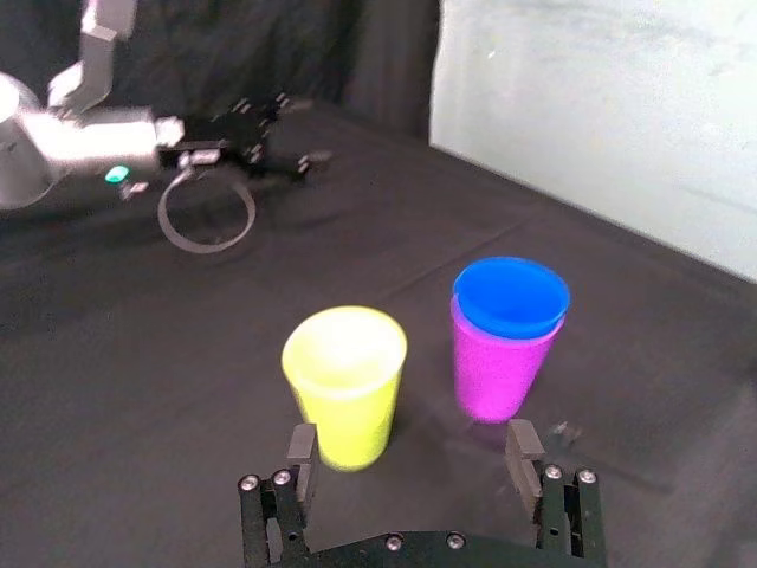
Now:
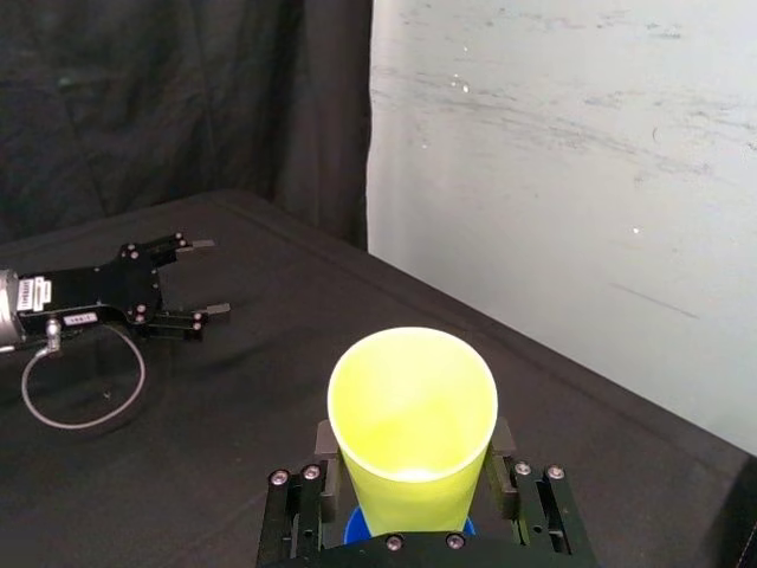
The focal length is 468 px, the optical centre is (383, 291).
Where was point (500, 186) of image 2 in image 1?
[567, 91]
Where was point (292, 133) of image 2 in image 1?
[361, 40]
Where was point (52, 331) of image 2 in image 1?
[184, 164]
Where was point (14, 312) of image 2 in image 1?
[154, 145]
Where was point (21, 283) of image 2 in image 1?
[159, 121]
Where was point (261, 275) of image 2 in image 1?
[339, 160]
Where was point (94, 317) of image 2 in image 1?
[217, 154]
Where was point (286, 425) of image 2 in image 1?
[373, 266]
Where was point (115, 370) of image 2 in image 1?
[220, 224]
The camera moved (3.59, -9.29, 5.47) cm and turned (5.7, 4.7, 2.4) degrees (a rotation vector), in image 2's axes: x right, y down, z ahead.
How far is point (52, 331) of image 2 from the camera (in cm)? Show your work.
Same point in image 1: (184, 164)
Lens distortion: small
Without the rotation = (184, 164) rotated by (-5.7, -4.7, -2.4) degrees = (137, 218)
Shift in y = 218 − 331 = -113 px
Pixels from centre = 218 − 291 = -73 px
Depth = (focal length × move down − pixels from centre × move ahead) / shift = (468 × (-9.29) − (-73) × 5.47) / (-113) = (-4347.72 − (-399.31)) / (-113) = -3948.41 / (-113) = 34.9 cm
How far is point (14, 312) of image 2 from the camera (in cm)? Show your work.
Same point in image 1: (154, 145)
Lens distortion: small
Without the rotation = (154, 145) rotated by (-5.7, -4.7, -2.4) degrees = (106, 200)
Shift in y = 200 − 312 = -112 px
Pixels from centre = 200 − 291 = -91 px
Depth = (focal length × move down − pixels from centre × move ahead) / shift = (468 × (-9.29) − (-91) × 5.47) / (-112) = (-4347.72 − (-497.77)) / (-112) = -3849.95 / (-112) = 34.4 cm
